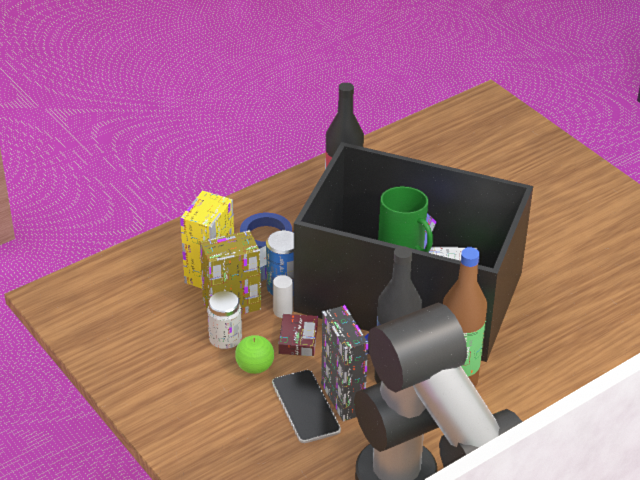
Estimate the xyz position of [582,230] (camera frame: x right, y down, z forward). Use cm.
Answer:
(53.3, -1.9, 301.4)

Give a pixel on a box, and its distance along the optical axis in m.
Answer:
[203, 227], 2.762 m

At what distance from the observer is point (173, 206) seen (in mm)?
4179

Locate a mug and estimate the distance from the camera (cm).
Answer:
[405, 218], 267.1 cm

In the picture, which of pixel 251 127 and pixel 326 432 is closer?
pixel 326 432

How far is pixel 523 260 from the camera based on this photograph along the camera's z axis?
9.654 ft

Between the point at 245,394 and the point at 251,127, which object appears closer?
the point at 245,394

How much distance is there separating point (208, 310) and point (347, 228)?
40.9 centimetres

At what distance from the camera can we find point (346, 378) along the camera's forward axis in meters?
2.544

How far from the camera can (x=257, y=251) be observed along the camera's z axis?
2727mm

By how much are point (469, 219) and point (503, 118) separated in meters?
0.512

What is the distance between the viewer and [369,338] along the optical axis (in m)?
2.274

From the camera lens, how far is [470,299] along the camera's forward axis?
2538 mm

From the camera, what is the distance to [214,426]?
260.2cm

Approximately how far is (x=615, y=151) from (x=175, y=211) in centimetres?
131.4

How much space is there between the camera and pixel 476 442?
231.0 centimetres

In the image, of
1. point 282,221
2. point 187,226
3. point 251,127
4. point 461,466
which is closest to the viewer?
point 461,466

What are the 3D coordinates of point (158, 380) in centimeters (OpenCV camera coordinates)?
(-29.2, 25.4, 268.4)

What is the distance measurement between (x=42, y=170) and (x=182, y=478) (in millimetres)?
1968
